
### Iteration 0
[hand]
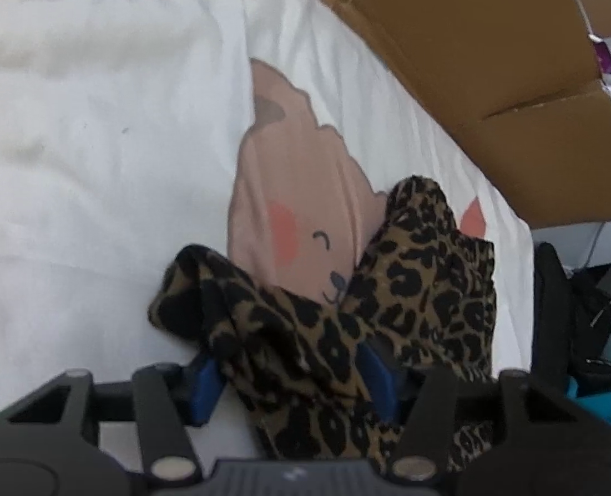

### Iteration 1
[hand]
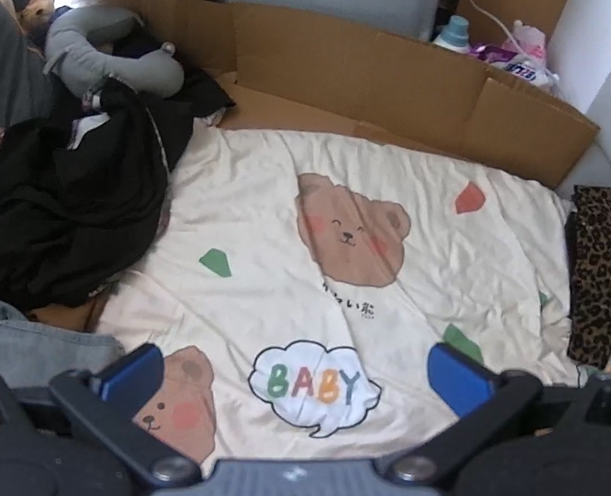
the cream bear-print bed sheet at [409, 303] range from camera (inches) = 24
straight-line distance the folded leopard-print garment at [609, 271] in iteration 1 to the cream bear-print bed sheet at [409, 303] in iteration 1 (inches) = 14
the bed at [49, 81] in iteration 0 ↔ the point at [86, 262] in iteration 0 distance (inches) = 3
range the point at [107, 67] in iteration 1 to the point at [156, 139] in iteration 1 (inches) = 6
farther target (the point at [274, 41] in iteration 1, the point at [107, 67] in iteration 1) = point at [274, 41] in iteration 1
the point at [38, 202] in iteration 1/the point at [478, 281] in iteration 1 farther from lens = point at [478, 281] in iteration 1
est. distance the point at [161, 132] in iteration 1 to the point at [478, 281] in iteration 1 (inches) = 23
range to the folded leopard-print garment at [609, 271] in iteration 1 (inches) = 22
